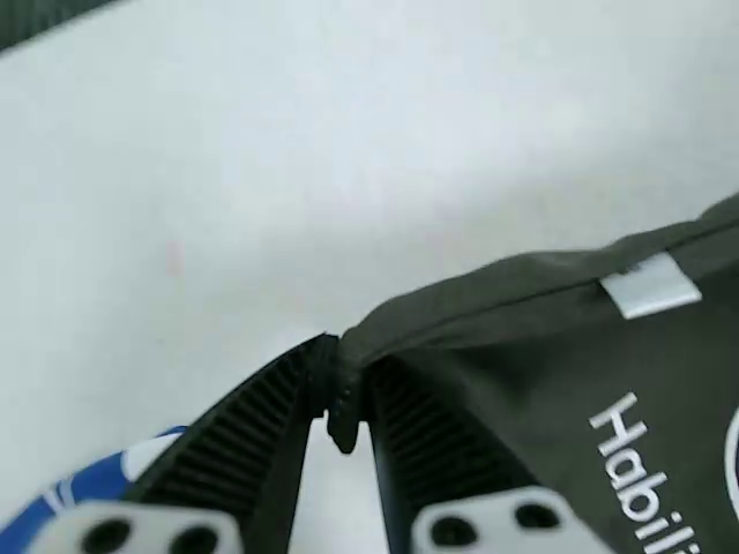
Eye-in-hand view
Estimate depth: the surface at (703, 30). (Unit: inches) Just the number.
8.2
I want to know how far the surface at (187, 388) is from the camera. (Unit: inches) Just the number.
9.9
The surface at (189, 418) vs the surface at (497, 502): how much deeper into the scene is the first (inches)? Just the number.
6.8
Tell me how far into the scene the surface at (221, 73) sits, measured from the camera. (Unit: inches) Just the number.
10.7
